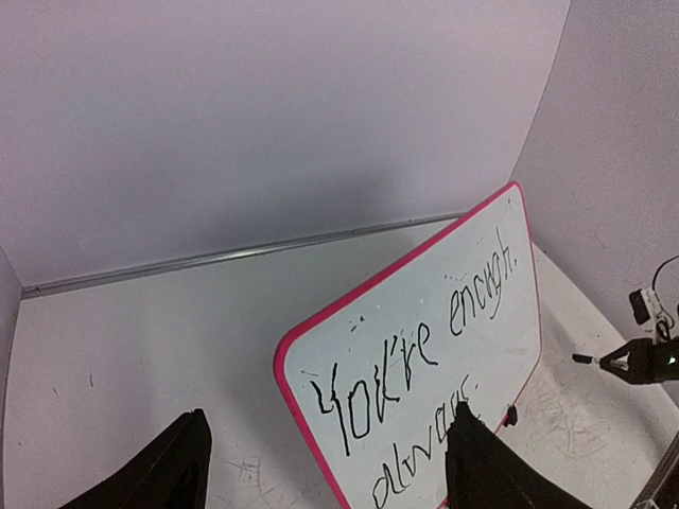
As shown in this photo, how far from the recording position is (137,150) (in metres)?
0.484

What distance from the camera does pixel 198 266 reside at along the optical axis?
61.7 centimetres

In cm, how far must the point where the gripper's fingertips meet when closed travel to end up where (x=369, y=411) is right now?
18.3

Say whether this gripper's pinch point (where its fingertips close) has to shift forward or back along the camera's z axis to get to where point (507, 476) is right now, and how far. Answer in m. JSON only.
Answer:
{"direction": "back", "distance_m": 0.036}

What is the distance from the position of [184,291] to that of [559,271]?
79.9 centimetres

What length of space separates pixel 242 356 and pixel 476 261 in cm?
34.0

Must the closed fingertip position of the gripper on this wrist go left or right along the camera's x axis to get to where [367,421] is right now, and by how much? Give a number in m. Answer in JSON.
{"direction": "right", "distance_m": 0.029}

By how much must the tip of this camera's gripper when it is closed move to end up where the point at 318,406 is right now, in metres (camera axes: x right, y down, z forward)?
(-0.008, 0.055, 0.134)

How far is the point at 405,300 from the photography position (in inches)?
11.23

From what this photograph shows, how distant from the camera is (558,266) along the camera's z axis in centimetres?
77.9

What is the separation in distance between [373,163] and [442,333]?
438 mm

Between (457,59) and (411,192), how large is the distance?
0.994ft

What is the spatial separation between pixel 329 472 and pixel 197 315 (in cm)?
37.1

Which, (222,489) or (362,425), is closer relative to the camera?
(362,425)

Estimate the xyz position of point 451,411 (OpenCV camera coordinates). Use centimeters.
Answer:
(12.5, 16.9, 33.2)

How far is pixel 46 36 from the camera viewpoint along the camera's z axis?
0.314 m

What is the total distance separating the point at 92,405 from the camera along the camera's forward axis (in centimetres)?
38.7

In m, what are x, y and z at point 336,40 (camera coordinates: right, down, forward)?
(0.010, -0.318, 0.493)

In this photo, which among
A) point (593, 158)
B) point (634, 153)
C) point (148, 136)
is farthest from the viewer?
point (593, 158)

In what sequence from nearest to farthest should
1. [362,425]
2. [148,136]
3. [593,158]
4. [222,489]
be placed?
1. [362,425]
2. [222,489]
3. [148,136]
4. [593,158]

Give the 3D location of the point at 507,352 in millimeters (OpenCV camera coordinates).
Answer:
(230, 135, 416)

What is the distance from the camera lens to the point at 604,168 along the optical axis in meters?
0.623

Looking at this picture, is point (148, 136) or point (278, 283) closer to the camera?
point (148, 136)

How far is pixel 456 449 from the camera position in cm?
8.4

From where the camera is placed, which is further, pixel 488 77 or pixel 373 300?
pixel 488 77

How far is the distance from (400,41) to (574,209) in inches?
21.96

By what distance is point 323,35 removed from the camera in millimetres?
479
